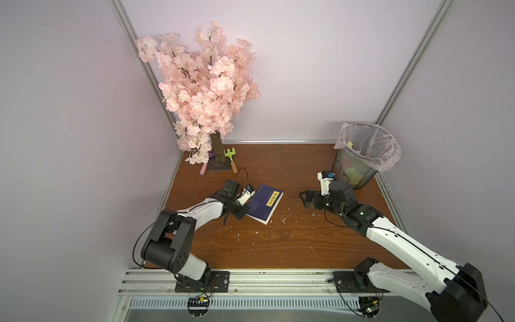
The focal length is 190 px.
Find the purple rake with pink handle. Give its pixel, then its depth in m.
(202, 171), 1.081 m
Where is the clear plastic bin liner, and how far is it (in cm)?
(376, 146), 93.6 cm
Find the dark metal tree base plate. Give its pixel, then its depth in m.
(215, 163), 1.131 m
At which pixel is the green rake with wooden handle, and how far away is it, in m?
(229, 153), 1.164 m
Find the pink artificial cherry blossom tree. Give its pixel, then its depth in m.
(210, 83), 0.627 m
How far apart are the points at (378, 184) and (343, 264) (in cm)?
48.6
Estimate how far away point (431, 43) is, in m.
0.792
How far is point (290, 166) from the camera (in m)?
1.110
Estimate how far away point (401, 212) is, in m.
0.980
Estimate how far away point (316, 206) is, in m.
0.701
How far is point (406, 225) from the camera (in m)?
0.942
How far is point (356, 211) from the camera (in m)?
0.575
